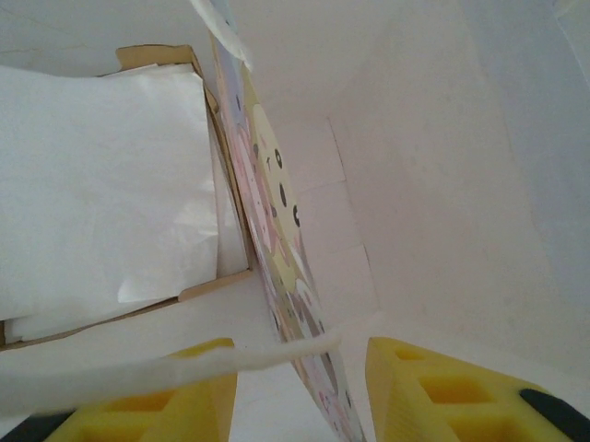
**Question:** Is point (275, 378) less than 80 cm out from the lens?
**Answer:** yes

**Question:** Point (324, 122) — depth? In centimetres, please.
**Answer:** 38.1 cm, roughly.

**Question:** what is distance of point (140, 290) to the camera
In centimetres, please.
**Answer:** The camera is 30.9 cm from point (140, 290).

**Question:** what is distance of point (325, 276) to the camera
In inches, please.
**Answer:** The camera is 14.3 in from point (325, 276).

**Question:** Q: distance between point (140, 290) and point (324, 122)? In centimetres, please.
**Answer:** roughly 24.2 cm

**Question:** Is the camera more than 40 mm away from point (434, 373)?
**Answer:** yes

